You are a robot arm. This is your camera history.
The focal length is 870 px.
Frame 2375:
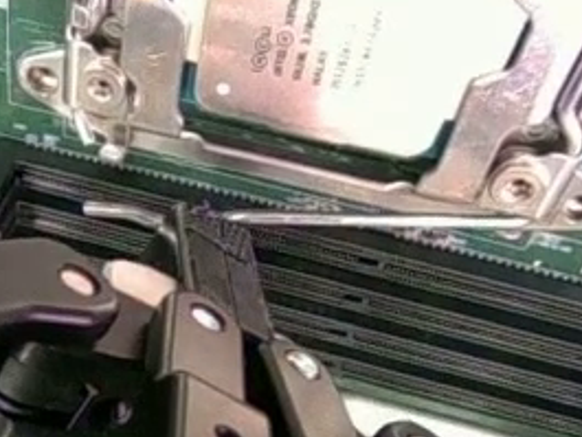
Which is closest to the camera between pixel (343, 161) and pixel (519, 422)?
Pixel (343, 161) is in front.
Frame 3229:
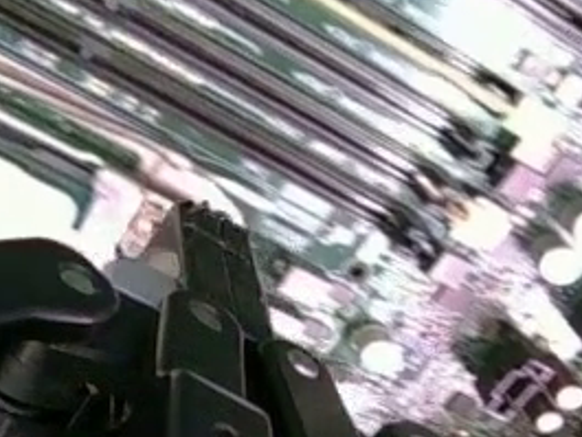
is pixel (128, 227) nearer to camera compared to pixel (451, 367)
yes
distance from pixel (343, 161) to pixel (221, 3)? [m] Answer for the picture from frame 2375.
The distance is about 0.034 m.
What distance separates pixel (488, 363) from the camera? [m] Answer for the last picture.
Maybe 0.204 m.
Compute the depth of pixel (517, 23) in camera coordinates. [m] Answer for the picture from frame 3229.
0.178 m or so.
